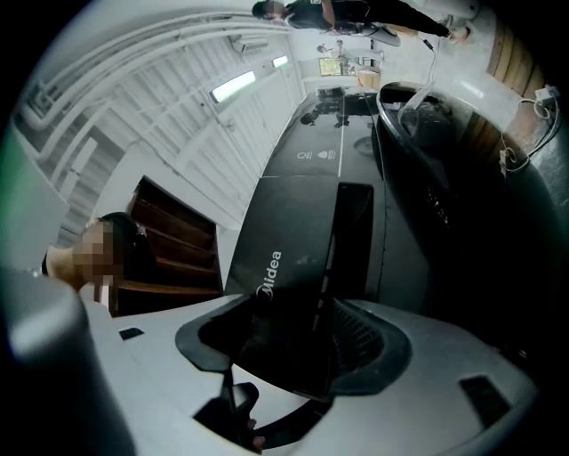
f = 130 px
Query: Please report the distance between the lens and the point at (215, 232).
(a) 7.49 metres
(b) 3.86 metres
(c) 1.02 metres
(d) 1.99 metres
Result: (d) 1.99 metres
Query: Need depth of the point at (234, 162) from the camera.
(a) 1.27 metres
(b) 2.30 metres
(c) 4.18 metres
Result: (b) 2.30 metres
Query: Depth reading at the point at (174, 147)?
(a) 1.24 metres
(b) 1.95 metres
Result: (a) 1.24 metres
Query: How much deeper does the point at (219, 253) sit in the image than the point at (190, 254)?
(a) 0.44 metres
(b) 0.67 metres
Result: (a) 0.44 metres
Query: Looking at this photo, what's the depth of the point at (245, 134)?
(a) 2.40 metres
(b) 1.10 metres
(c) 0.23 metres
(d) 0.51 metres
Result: (a) 2.40 metres
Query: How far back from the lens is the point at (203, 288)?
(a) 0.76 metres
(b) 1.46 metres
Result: (b) 1.46 metres
